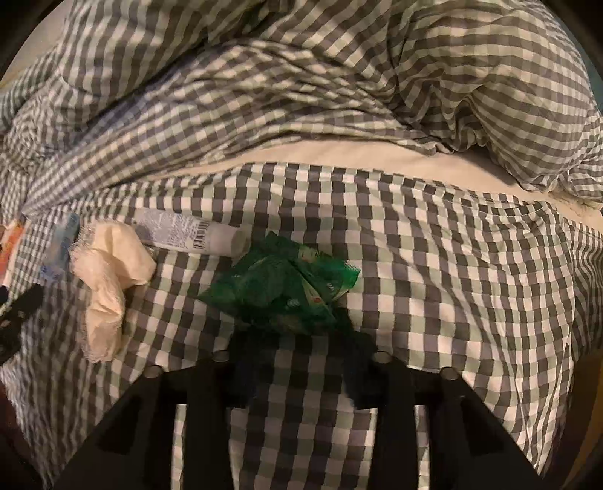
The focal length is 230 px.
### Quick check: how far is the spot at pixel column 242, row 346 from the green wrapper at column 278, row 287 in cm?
3.7 cm

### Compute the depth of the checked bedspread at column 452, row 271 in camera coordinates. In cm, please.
13.4 cm

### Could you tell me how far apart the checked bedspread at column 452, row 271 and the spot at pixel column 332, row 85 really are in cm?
18.4 cm

